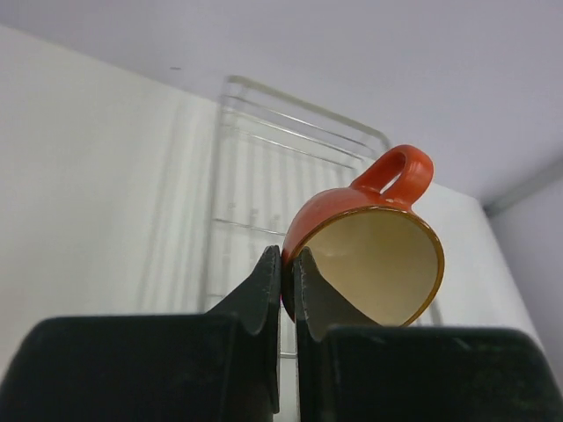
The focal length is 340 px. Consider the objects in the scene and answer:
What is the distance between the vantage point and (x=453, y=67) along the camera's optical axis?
0.611 metres

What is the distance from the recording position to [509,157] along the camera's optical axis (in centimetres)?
82.0

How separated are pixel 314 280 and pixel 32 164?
18.01 inches

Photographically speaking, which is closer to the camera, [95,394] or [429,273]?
[95,394]

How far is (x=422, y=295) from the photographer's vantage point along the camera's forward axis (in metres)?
0.144

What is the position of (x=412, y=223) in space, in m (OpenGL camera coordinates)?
(0.050, -0.005, -0.135)

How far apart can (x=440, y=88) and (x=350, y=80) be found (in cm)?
17.9

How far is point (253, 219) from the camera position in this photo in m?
0.529

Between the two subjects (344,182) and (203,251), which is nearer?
(203,251)

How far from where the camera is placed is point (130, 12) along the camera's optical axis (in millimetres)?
495

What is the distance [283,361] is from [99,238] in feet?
1.269

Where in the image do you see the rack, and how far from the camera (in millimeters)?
[265,149], 629 millimeters

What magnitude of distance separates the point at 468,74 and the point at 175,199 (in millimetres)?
563

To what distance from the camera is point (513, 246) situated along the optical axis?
82.9 cm

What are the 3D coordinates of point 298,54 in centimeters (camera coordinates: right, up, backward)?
(2.1, 26.1, -57.0)

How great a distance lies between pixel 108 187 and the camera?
1.475 feet

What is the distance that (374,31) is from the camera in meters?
0.546

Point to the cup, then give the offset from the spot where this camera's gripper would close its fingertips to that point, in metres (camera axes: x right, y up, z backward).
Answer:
[369,256], offset (0.037, -0.001, -0.007)

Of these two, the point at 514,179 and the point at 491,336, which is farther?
the point at 514,179
